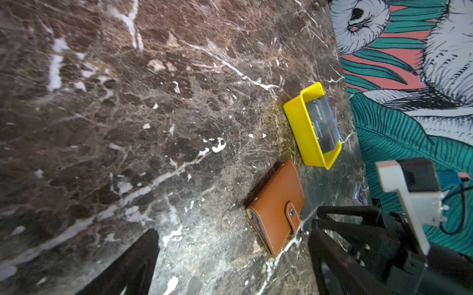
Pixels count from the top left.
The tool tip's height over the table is 8.0 centimeters.
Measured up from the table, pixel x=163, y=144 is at 0.0 centimeters.
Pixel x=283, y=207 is 1.7 centimeters above the table.
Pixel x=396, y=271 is 11.4 centimeters above the table.
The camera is 16.1 centimeters above the table.
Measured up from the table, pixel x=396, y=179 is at 12.5 centimeters.
